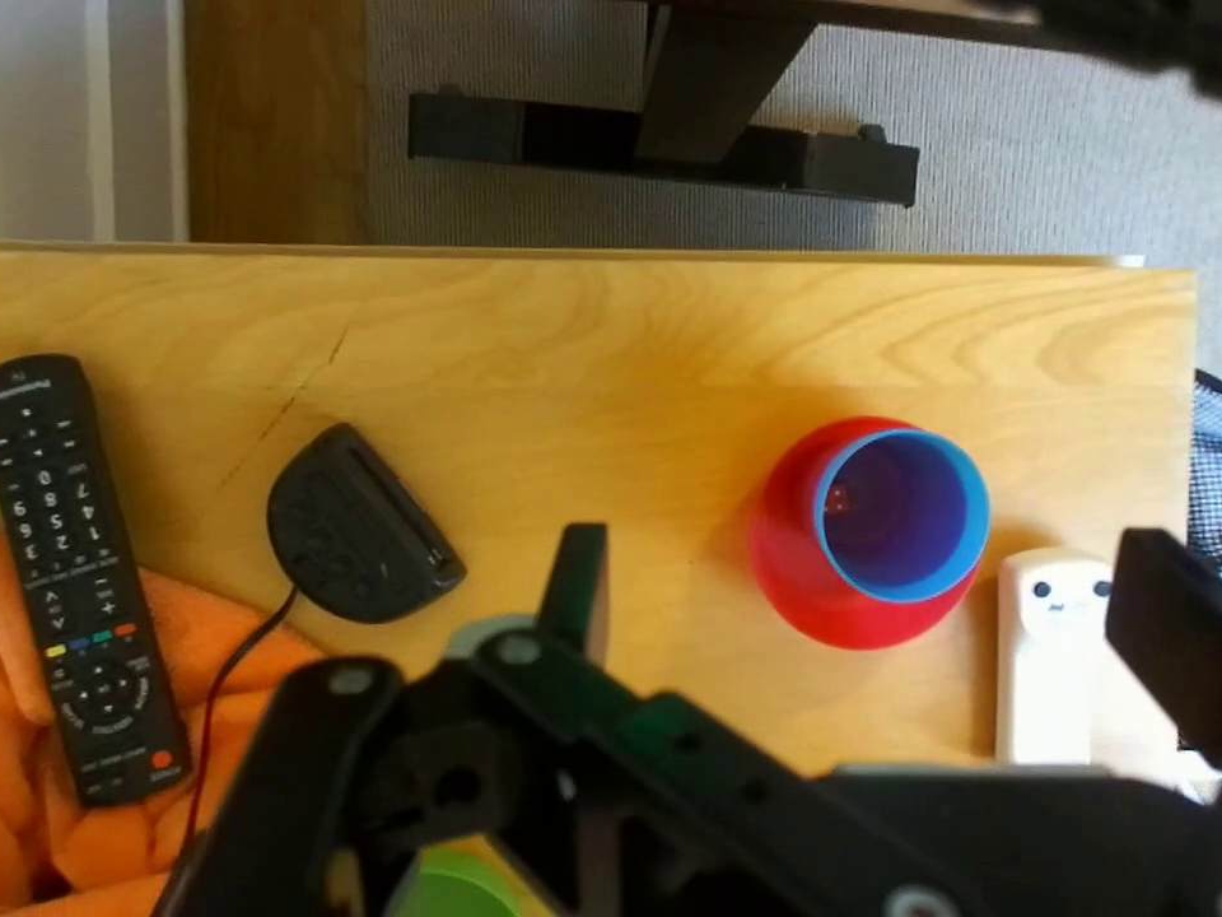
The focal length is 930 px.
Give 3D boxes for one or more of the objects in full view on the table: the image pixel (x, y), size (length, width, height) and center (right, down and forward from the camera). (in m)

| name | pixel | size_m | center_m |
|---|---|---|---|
| black plastic device | [345, 530] | [0.094, 0.064, 0.044] | [-0.125, 0.037, 0.475] |
| red cup | [833, 587] | [0.112, 0.086, 0.107] | [0.120, 0.037, 0.451] |

